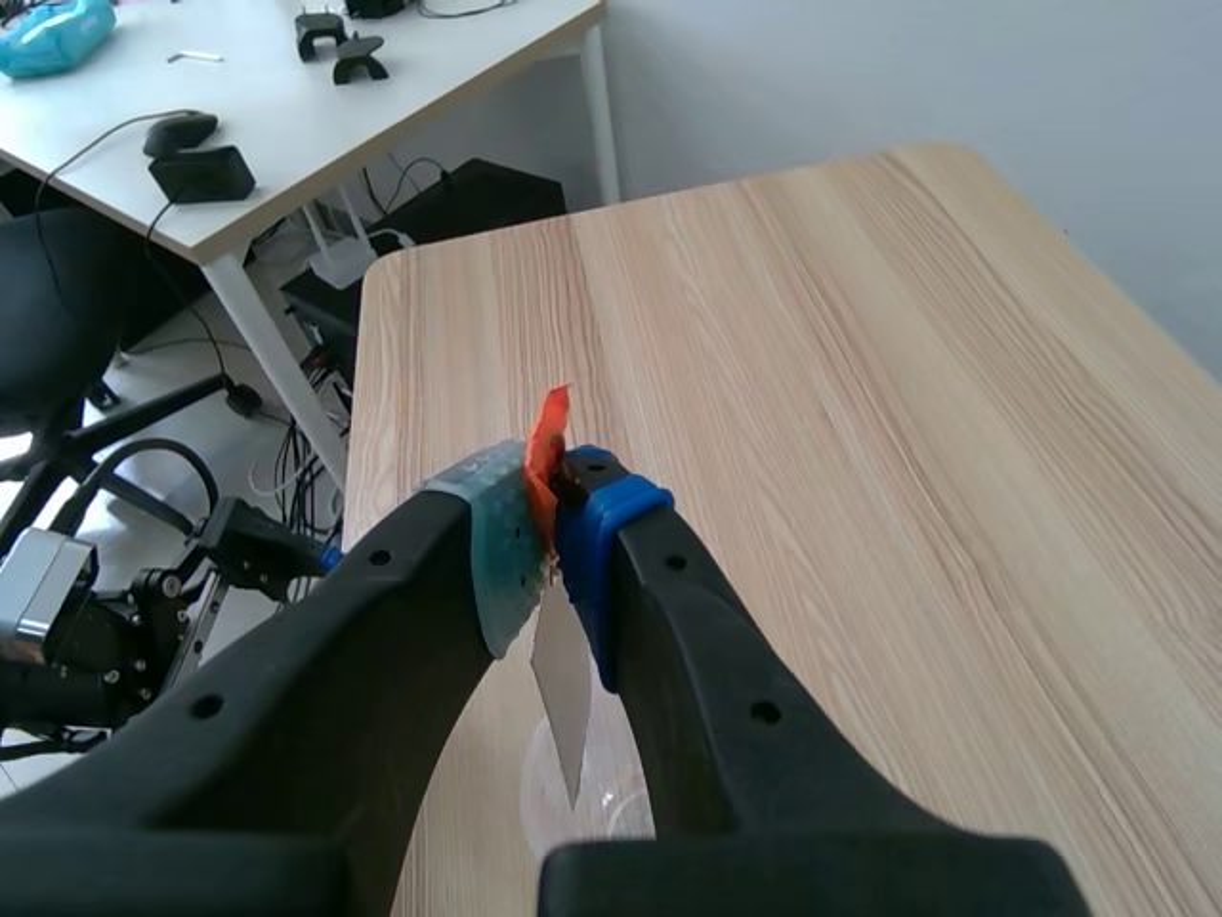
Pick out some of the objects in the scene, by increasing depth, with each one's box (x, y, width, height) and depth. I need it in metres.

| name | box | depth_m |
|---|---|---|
| clear plastic cup | [519, 672, 136, 190] | 0.351 |
| black box | [149, 145, 107, 59] | 0.800 |
| black computer mouse | [143, 113, 75, 46] | 0.903 |
| white desk | [0, 0, 619, 487] | 0.914 |
| black plastic bracket | [332, 34, 58, 52] | 0.989 |
| black office chair | [0, 208, 235, 348] | 1.098 |
| white power adapter | [309, 237, 67, 51] | 1.164 |

